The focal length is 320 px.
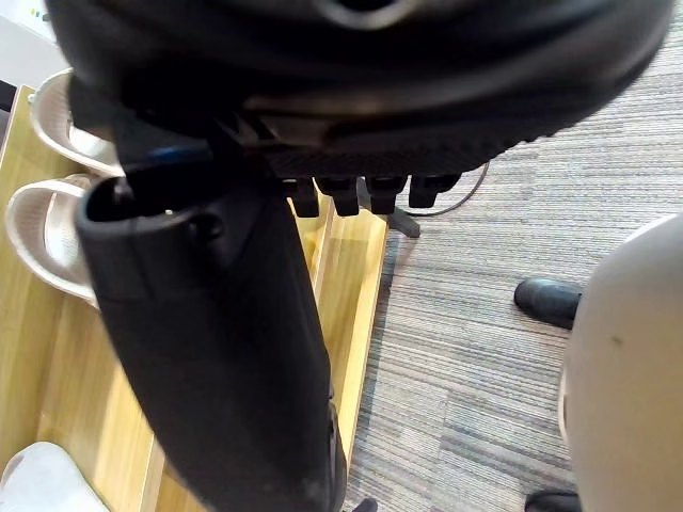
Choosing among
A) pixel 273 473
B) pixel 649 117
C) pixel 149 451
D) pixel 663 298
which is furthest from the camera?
pixel 649 117

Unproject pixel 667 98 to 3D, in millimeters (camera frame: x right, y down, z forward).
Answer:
(478, -243, 472)

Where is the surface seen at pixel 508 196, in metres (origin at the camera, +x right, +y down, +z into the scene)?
(0.274, -0.109, 0.556)

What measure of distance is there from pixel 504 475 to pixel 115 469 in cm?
52.2

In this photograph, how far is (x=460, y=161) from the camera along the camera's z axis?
0.198ft

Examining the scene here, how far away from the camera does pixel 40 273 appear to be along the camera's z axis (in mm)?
237

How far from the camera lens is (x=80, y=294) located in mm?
246

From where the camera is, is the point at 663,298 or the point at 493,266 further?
the point at 493,266

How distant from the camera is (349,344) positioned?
1.798 feet

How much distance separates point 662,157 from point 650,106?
0.086 metres

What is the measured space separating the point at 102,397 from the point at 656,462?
0.372 meters

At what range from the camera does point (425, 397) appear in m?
0.571

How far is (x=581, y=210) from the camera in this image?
0.504m

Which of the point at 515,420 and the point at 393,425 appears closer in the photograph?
the point at 515,420

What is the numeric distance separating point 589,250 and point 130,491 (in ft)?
2.037

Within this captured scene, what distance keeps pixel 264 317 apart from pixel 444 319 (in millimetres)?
565

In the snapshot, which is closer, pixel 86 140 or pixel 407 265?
pixel 86 140

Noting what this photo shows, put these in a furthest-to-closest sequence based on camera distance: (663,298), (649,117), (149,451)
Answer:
(649,117), (149,451), (663,298)

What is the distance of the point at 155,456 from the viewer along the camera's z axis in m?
0.242

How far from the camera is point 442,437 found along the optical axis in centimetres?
54.8

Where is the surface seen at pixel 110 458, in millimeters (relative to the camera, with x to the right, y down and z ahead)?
(-197, 163, 257)

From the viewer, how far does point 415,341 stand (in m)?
0.595

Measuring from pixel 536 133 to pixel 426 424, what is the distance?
609 mm
